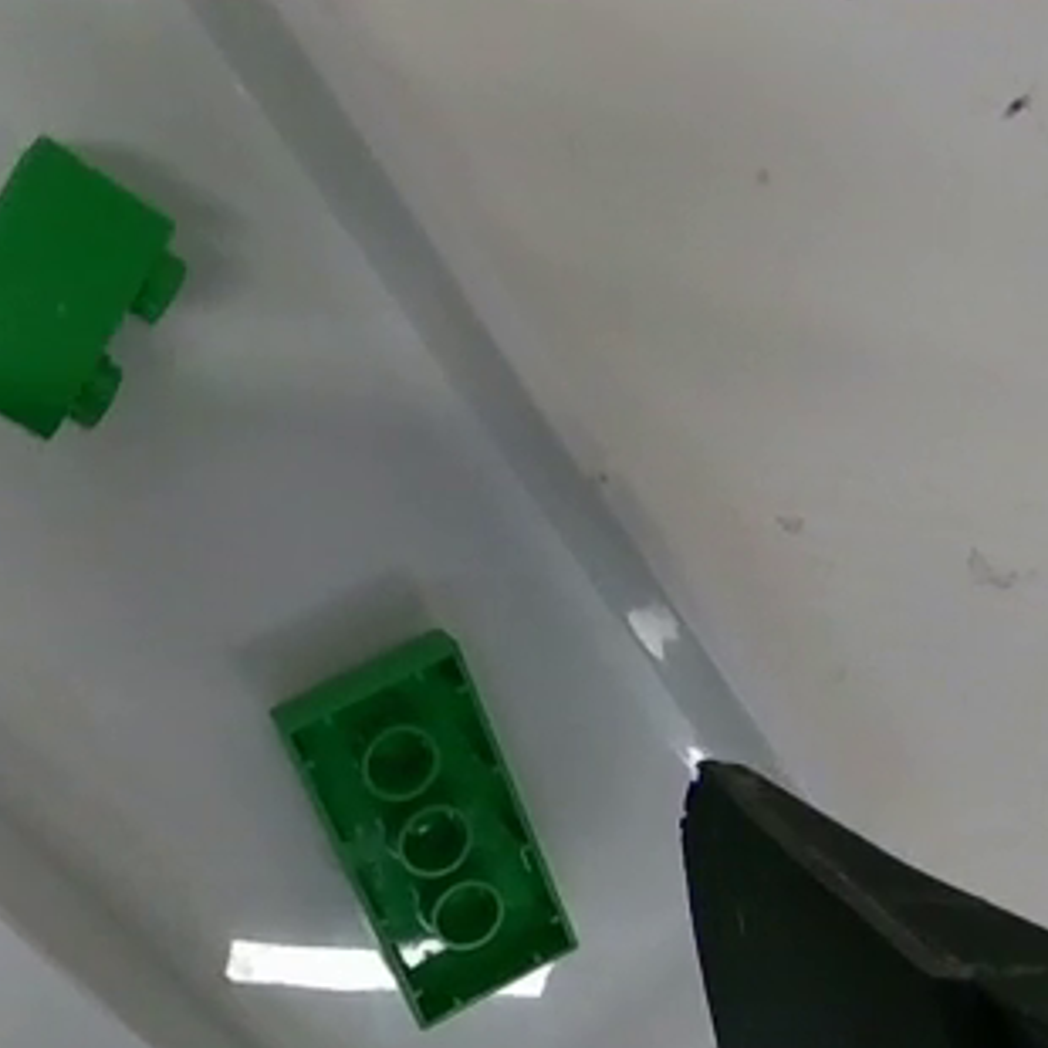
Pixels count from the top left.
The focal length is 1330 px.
Prompt: Between the small green lego at pixel [69, 255] and the green lego brick at pixel [407, 775], which is tinier in actual size?
Response: The small green lego.

Prompt: In the image, to move the green lego brick at pixel [407, 775] to the small green lego at pixel [69, 255], is the direction down or up?
Response: Up.

Prompt: For a robot that picked up the green lego brick at pixel [407, 775], which way would it carry it to reach the small green lego at pixel [69, 255], left or right in the frame?
Response: Left.

